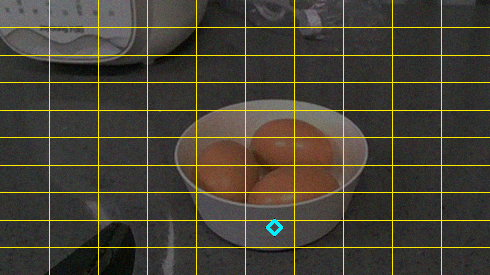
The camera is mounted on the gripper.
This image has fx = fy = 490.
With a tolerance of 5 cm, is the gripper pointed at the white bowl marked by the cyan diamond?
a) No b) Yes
a
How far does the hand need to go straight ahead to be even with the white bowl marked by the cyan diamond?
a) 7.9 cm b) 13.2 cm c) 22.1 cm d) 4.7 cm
b
